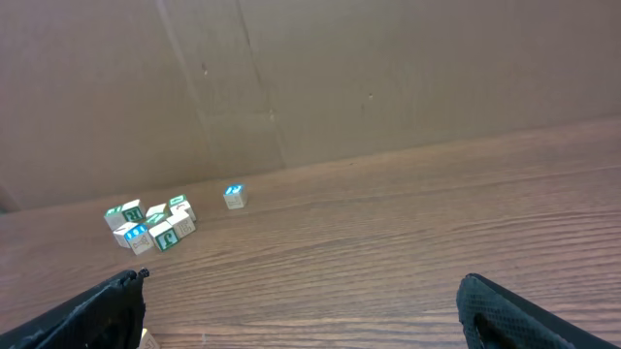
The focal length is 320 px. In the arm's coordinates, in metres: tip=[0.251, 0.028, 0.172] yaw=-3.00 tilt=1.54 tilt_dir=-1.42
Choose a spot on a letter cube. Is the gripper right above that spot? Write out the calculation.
Letter cube: pixel (167, 238)
Spot straight below the gripper: below the picture
Offset right in the picture: about -0.264 m
Offset up in the picture: about 0.316 m
Picture right, in the arm's axes = (cos(yaw), sin(yaw)) = (cos(-3.00), sin(-3.00)) = (-0.990, -0.141)
Picture up, in the arm's axes = (-sin(yaw), cos(yaw)) = (0.141, -0.990)
Move = offset right * picture right + offset up * picture up = -0.264 * (-0.990, -0.141) + 0.316 * (0.141, -0.990) = (0.306, -0.276) m
New position = tip + move = (0.251, 0.028) + (0.306, -0.276) = (0.557, -0.248) m
Distance to move = sqrt(0.306^2 + (-0.276)^2) = 0.412 m
Lined up (within 0.02 m)? 0.412 >= 0.02, so no
